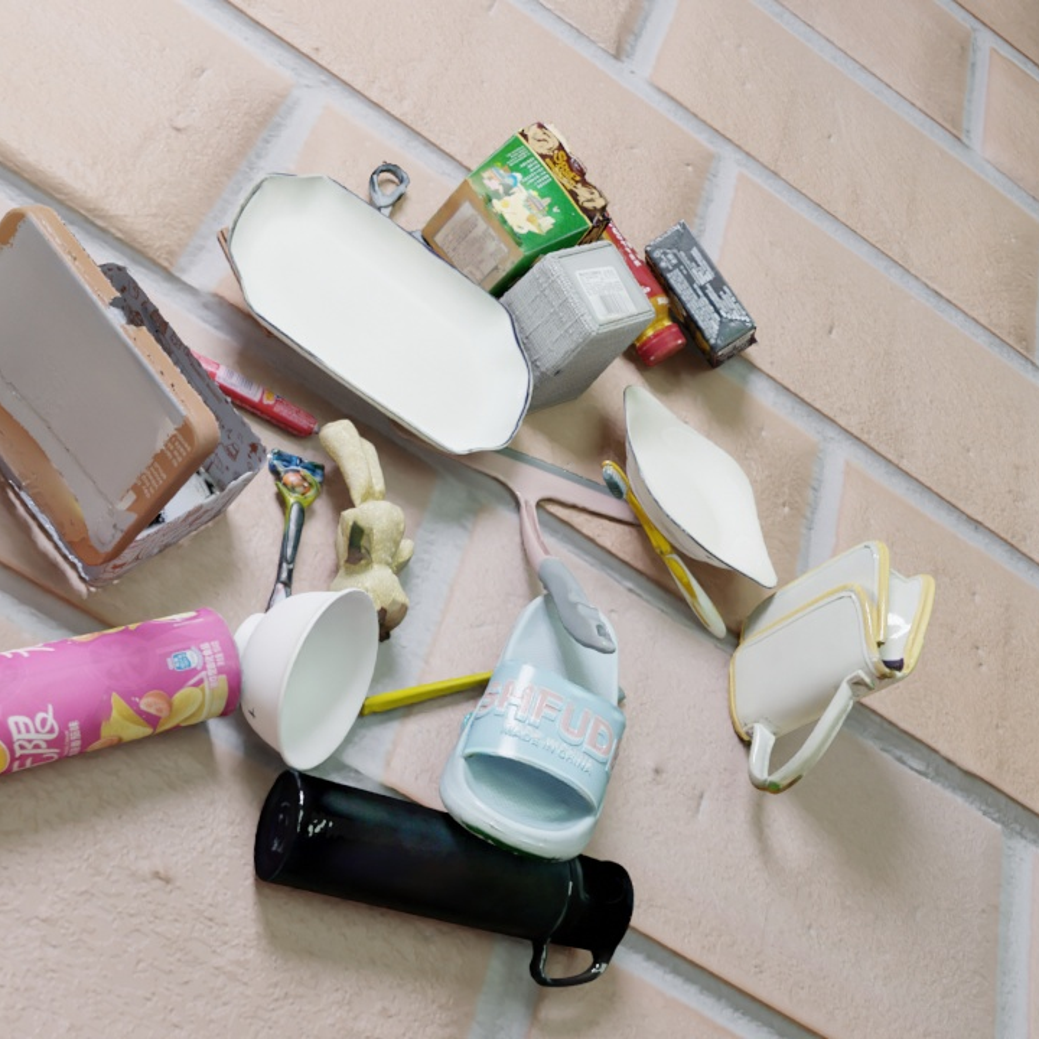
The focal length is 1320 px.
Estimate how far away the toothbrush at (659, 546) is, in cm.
102.7
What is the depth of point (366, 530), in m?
0.887
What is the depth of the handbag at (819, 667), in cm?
98.3
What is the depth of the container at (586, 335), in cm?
106.3
